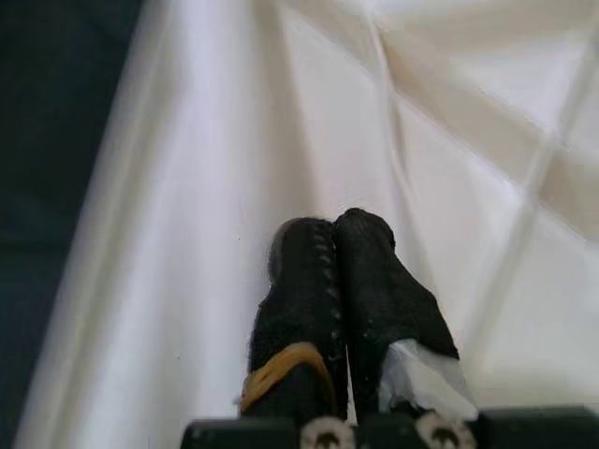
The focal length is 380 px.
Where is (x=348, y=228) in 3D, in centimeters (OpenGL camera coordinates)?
(1.0, -0.2, -8.2)

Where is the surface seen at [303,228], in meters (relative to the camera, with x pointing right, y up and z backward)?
(0.000, -0.002, -0.082)

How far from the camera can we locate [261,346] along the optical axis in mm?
61

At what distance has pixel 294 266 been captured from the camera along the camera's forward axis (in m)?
0.069

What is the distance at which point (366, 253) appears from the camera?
0.235ft

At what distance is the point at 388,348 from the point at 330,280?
15mm

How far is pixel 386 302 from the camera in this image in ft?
0.199

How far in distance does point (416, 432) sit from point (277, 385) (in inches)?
0.84

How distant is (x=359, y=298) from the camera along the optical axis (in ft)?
0.209

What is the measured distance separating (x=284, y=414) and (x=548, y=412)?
1.54 inches

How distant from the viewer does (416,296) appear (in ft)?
0.208

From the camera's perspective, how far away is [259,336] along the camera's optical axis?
63 millimetres

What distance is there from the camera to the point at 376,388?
0.060 metres

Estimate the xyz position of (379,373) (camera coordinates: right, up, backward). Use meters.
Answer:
(0.012, -0.024, -0.060)

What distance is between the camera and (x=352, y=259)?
0.072 meters
